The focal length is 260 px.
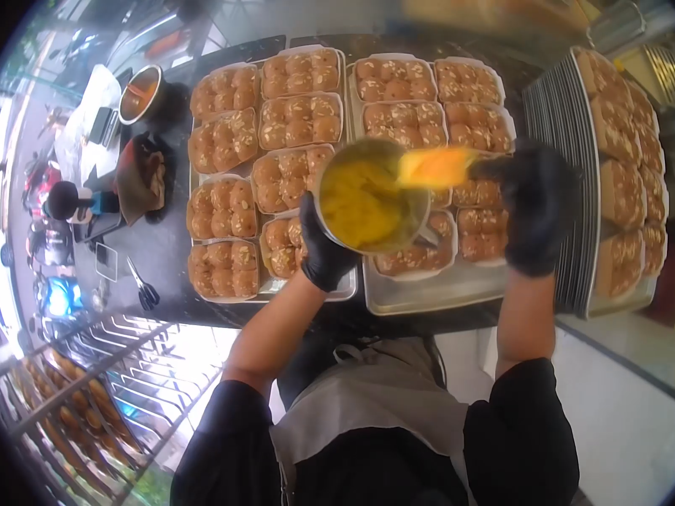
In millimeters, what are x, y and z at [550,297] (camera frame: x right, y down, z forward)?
(250, 55, 226)

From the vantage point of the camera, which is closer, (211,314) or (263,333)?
(263,333)

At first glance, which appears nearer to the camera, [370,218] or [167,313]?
[370,218]

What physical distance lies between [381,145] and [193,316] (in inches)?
25.19

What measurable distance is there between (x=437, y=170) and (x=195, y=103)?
61.4cm

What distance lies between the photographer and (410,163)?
20.3 centimetres

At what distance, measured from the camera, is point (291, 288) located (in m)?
0.36

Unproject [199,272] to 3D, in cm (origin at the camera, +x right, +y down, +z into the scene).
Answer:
(-31.9, 4.6, 53.5)

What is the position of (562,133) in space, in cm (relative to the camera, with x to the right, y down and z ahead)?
(47.8, -25.9, 34.9)

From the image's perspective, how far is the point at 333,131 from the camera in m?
0.49

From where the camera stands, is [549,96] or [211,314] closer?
[549,96]

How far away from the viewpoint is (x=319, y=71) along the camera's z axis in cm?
47.2

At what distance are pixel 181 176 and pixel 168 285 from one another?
300 mm

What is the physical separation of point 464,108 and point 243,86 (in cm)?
50.1

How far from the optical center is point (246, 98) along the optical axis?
0.48 m

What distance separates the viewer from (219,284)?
54.4cm

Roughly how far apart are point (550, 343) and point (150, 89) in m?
1.15

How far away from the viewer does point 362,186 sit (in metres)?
0.32

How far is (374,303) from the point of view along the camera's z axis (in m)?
0.58

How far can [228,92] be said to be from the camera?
0.49 m

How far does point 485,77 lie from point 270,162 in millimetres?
551
